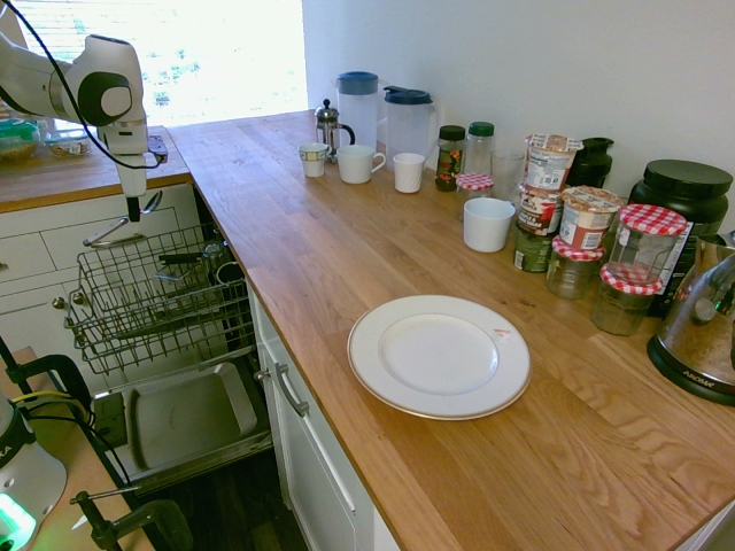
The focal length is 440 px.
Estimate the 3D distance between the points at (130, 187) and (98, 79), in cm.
19.0
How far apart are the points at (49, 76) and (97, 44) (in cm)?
9.6
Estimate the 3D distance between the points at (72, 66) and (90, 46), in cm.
5.7
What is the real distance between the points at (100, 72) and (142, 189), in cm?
20.5
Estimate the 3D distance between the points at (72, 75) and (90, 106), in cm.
4.8
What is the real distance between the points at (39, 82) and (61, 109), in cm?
4.6
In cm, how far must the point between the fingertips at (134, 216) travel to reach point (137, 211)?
2.1
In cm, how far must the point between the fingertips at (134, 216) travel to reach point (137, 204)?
3.8
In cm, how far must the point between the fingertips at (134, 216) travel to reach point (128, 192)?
14.5
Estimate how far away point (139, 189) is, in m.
0.82
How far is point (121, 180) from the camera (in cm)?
80.1
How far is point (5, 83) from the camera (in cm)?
68.0
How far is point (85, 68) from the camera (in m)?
0.69
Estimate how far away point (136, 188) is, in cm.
82.0
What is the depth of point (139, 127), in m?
0.82
